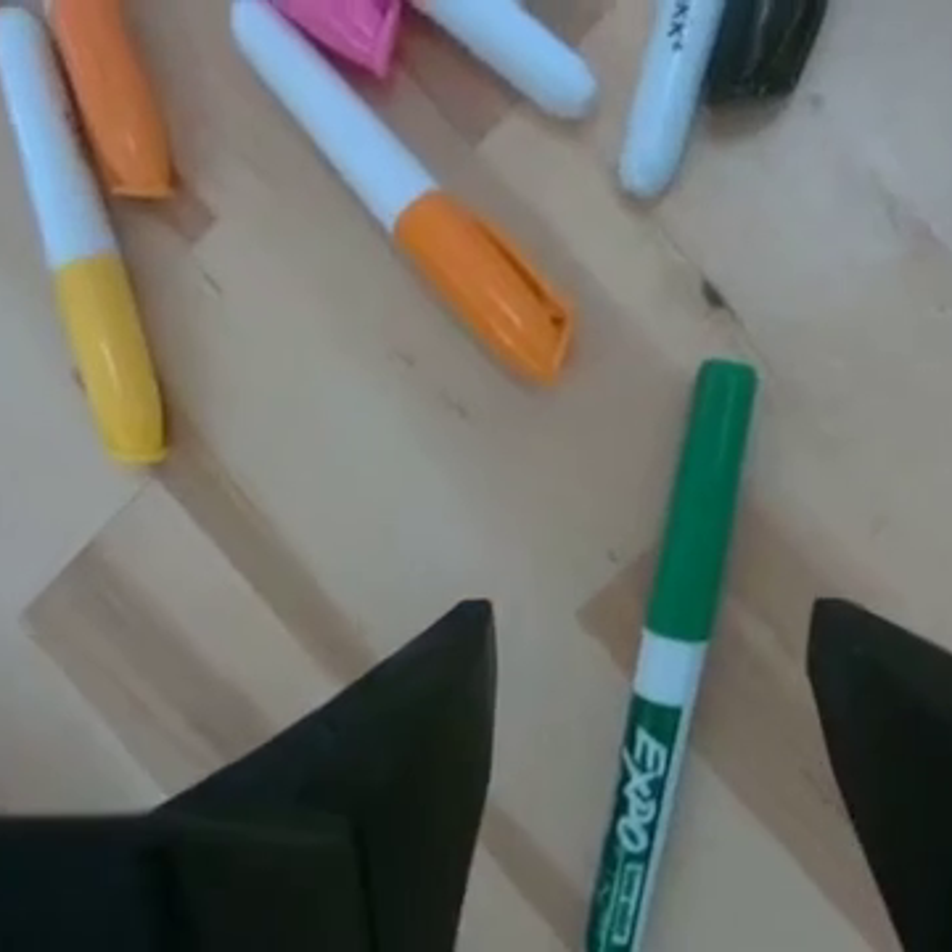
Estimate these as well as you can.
Would you say the green marker is less than 1 cm from the gripper's fingertips? Return a boolean.
False
